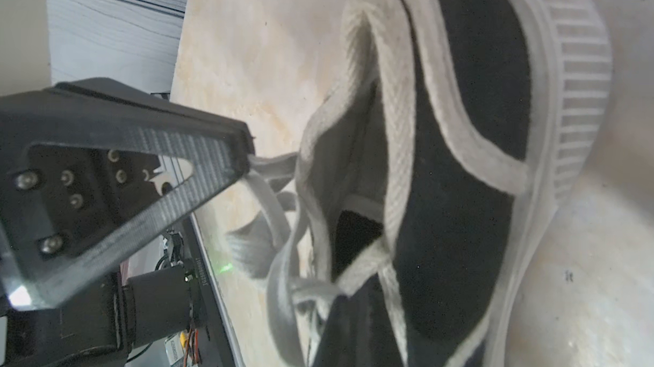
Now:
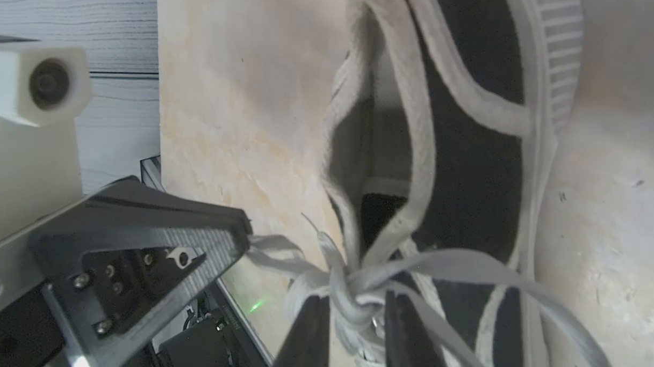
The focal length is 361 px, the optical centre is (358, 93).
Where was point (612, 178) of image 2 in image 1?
[634, 277]
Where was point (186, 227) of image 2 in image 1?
moved
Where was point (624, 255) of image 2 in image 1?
[624, 364]
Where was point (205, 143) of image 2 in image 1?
[213, 95]
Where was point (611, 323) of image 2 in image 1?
out of view
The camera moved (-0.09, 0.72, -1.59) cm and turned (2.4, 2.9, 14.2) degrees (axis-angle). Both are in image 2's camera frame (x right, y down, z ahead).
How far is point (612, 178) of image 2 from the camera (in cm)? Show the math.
Match in image 1: (634, 277)
Lens distortion: small, but non-square pixels can throw off triangulation
Depth ≈ 13.0 cm
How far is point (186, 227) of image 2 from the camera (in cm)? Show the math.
Match in image 1: it moved, so can't triangulate
Depth ≈ 14.6 cm
